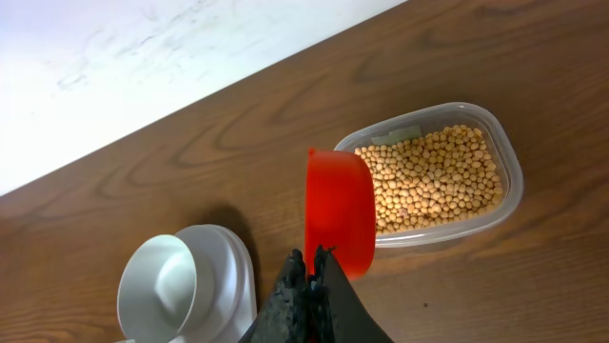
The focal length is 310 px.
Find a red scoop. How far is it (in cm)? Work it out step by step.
Location: (341, 215)
Endpoints: (306, 213), (375, 215)
Size in pixels = sqrt((375 - 306)^2 + (215 - 213)^2) = 69 px
Actual size: about 2.5 cm
Depth = focal length * actual size / size in pixels = 310 * 2.5 / 69 = 11.2 cm
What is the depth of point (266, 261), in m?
0.390
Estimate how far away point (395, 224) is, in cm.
28.8
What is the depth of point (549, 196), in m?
0.291
